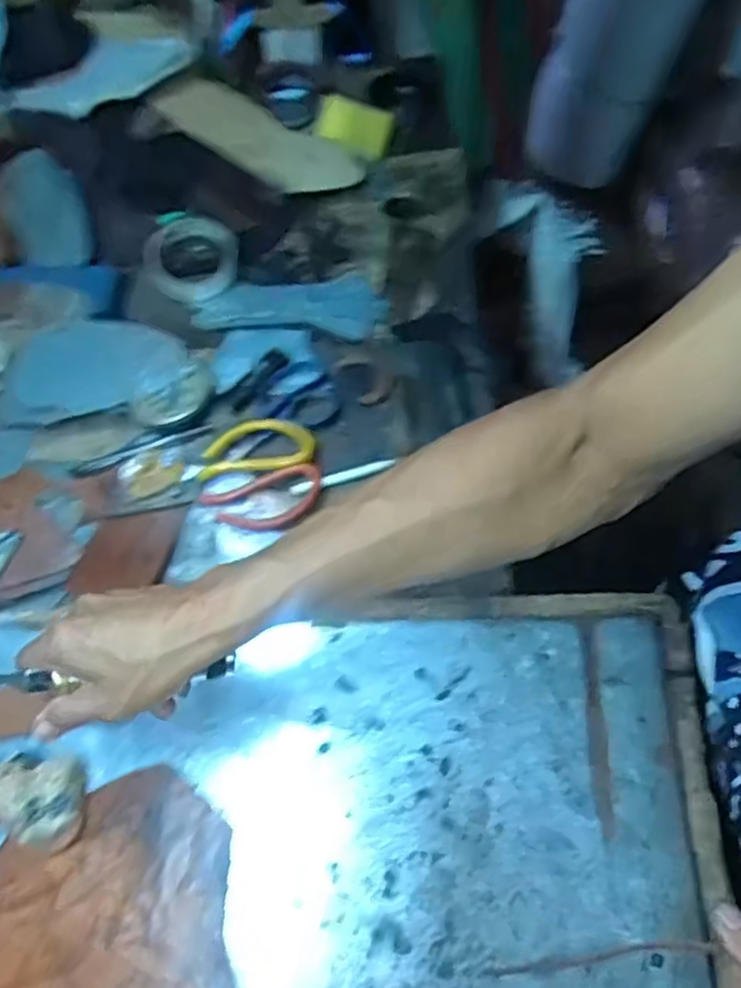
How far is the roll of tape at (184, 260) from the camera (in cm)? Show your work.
Edges: (142, 259), (238, 259)
True size ~ 10.0 cm
Size in the image = 238 - 142 = 96 px
Focal length ~ 710 px
Depth = focal length * true size / size in the image = 710 * 10.0 / 96 = 74.0 cm
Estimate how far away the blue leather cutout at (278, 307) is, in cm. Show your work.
Edges: (196, 306), (384, 321)
True size ~ 19.3 cm
Size in the image = sqrt((384 - 196)**2 + (321 - 306)**2) = 189 px
Depth = focal length * true size / size in the image = 710 * 19.3 / 189 = 72.5 cm
